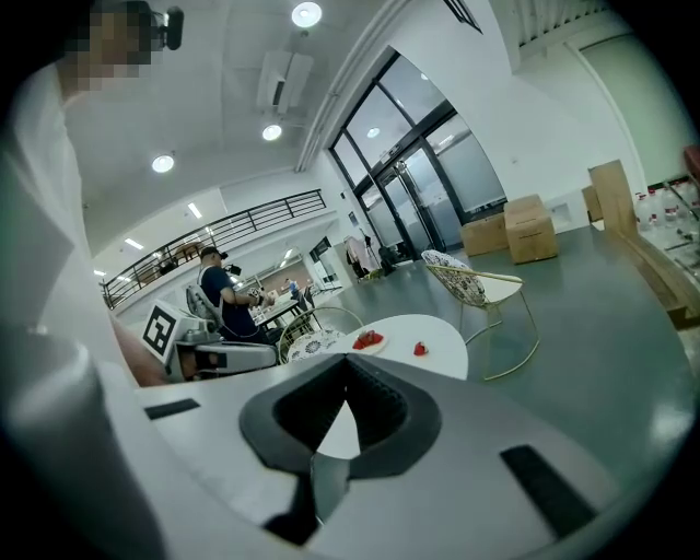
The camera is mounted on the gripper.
**Question:** Give me the depth of the plate. Answer in a sentence.
**Answer:** Its depth is about 51 centimeters.

**Question:** I need the actual distance from the spot at (226, 240) to the spot at (203, 187), not the on-screen one. Tell me briefly.
**Answer:** Straight line: 178 centimeters.

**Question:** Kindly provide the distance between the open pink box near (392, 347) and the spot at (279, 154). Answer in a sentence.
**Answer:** There isn't an open pink box in this view.

**Question:** Between the spot at (411, 253) and the spot at (417, 207), how far is it? Tell me briefly.
**Answer:** Best guess: 122 centimeters.

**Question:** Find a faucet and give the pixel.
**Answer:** I can't find the faucet in this picture.

